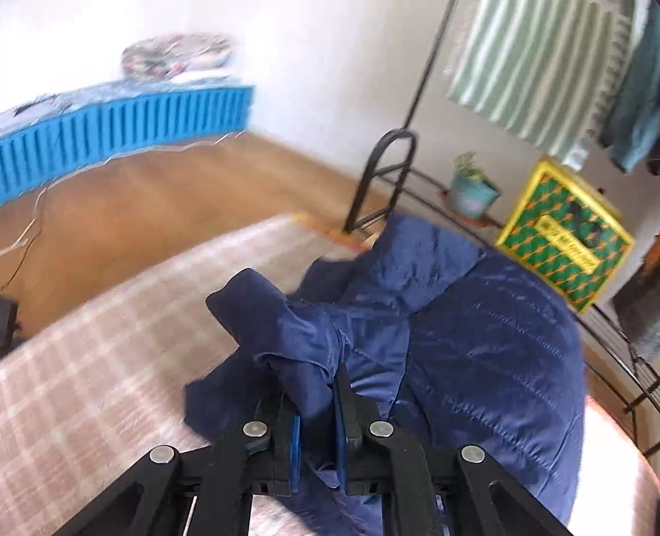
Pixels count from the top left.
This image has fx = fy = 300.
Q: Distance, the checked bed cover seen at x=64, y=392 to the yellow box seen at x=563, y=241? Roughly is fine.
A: 89cm
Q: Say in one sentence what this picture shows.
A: A black two-fingered gripper is holding a dark blue quilted garment over a bed with a checked cover.
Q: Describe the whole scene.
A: A black gripper holds a bunched-up navy padded garment above a pale checked bed cover in a room with a brown floor and white walls. Behind it stands a black metal rack with a potted plant, a yellow and green patterned box and some hanging cloth, including a green and white striped piece. On the left, a bright blue ribbed structure runs along the wall with a folded floral bundle on top.
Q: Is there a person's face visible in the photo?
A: No, none is visible.
